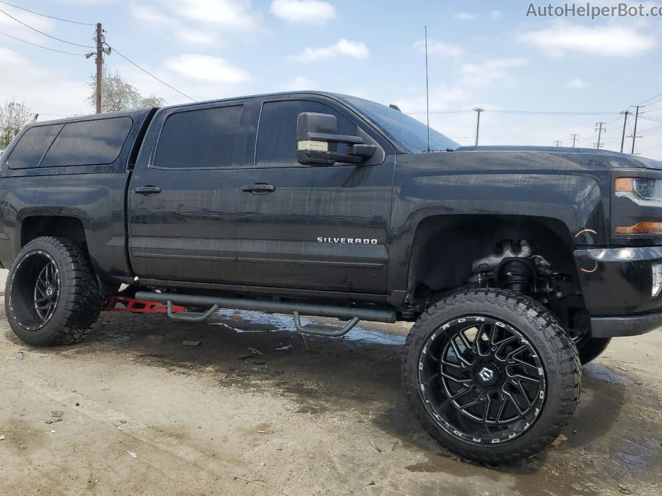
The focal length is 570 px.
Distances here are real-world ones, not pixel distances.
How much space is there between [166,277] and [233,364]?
2.79 ft

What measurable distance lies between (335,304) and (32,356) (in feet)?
8.24

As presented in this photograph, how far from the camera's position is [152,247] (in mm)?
4230

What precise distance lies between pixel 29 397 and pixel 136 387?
65 cm

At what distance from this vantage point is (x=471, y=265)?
357cm

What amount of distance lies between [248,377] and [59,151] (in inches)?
103

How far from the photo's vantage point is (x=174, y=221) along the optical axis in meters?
4.13

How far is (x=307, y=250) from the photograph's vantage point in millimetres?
3575

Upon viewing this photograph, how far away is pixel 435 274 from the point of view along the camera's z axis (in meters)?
3.49

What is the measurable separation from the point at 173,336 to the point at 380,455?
2.90 meters

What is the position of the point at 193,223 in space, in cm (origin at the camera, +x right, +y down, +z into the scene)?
(-99, -17, 405)

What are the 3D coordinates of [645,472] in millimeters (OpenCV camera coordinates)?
(1592, 1139, 2852)

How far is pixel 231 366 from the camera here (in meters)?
4.39

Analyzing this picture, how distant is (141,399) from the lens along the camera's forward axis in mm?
3621

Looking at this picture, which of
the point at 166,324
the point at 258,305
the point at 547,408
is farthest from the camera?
the point at 166,324

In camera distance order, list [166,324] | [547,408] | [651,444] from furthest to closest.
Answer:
[166,324] → [651,444] → [547,408]

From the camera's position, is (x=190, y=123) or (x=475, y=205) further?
(x=190, y=123)

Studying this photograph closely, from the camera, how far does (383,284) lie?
3391 mm

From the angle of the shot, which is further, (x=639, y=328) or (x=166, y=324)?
(x=166, y=324)

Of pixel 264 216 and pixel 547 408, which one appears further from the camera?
pixel 264 216

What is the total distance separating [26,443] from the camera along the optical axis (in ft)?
9.67

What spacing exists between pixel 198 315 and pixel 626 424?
2901 mm

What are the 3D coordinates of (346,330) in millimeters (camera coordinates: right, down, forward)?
(92, 499, 3414)
